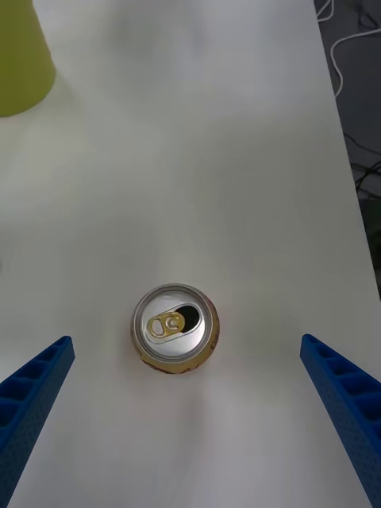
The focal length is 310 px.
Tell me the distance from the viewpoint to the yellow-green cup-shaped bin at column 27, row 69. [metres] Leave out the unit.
0.431
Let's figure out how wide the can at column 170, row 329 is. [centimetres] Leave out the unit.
6.2
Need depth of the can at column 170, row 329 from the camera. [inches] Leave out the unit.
8.5
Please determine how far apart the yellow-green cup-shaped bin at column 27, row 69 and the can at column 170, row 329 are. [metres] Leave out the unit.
0.434
